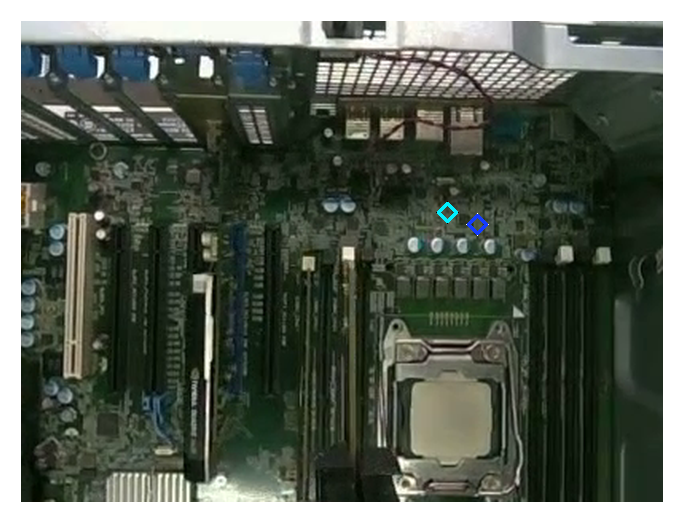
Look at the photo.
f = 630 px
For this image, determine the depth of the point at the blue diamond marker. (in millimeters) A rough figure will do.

349

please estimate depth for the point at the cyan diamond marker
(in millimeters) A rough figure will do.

348

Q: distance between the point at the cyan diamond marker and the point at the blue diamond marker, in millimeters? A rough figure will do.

18

